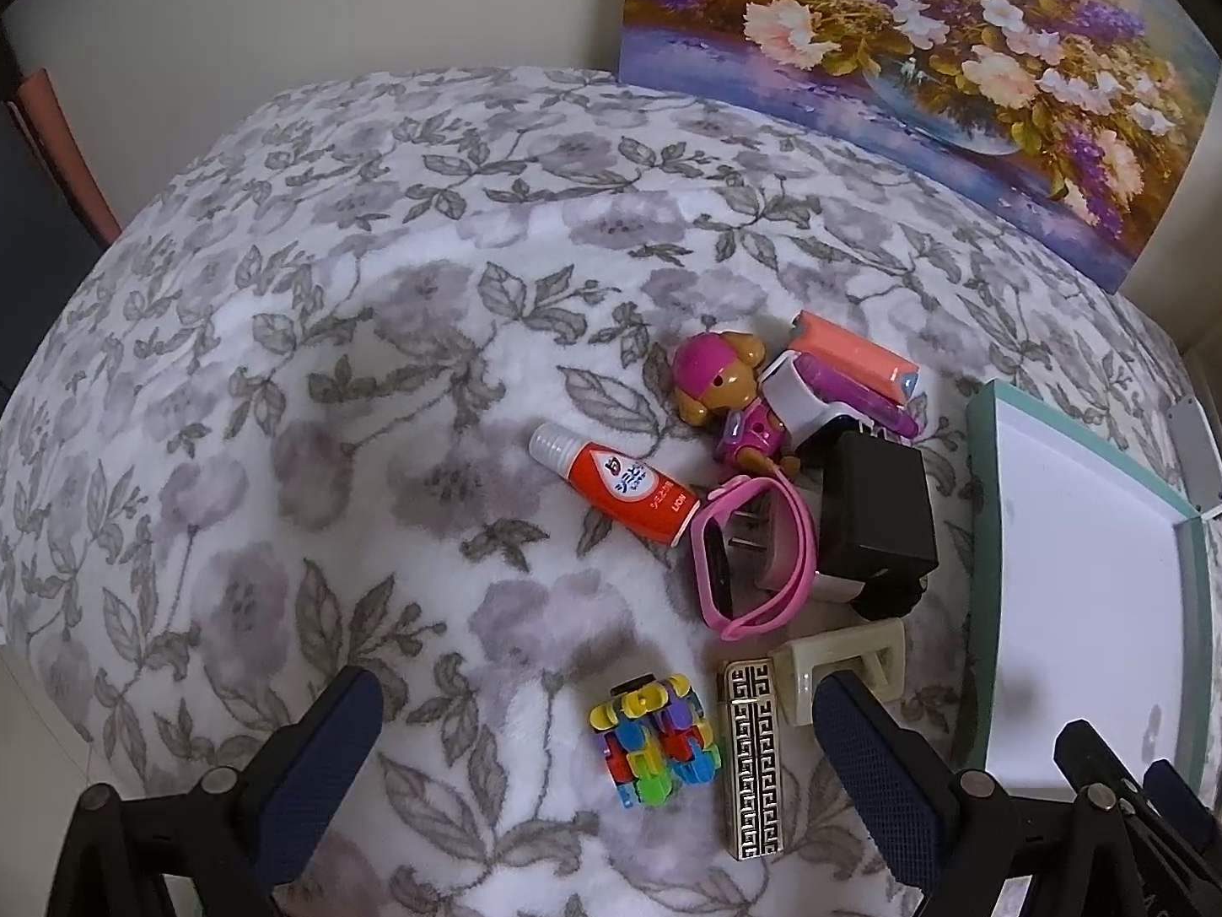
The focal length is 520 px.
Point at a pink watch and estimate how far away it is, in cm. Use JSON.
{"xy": [793, 554], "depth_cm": 18.0}
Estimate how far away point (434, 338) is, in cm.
25.1
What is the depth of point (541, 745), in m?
0.186
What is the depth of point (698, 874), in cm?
16.7
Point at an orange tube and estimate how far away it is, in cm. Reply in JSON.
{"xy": [637, 497], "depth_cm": 20.2}
